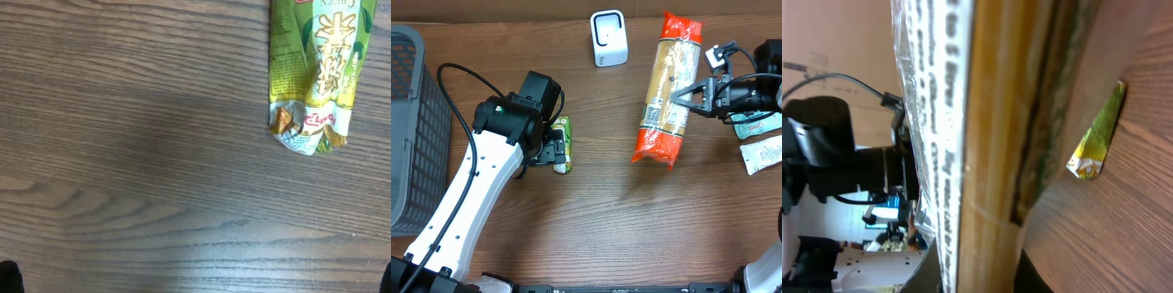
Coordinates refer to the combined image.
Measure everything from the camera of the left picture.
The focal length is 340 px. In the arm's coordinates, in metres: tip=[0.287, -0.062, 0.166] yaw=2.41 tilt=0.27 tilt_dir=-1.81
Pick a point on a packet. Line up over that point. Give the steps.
Packet: at (323, 60)
Spot straight below the gripper: (223, 156)
Error right in the image ≈ 0.058 m
Error up in the image ≈ 0.069 m
Image right, in the arm's axes = (cos(yaw), sin(yaw)) = (cos(2.41), sin(2.41)) = (-0.744, 0.668)
Image up, in the arm's axes = (-sin(yaw), cos(yaw)) = (-0.668, -0.744)
Move = error right × image right + error up × image up = 0.058 × (-0.744, 0.668) + 0.069 × (-0.668, -0.744) = (-0.089, -0.013) m
New position = tip + move = (0.287, -0.062) + (-0.089, -0.013) = (0.198, -0.075) m
Length of the move = √((-0.089)² + (-0.013)²) = 0.090 m
Lined up before the move (within 0.02 m)? 0.090 ≥ 0.02, so no
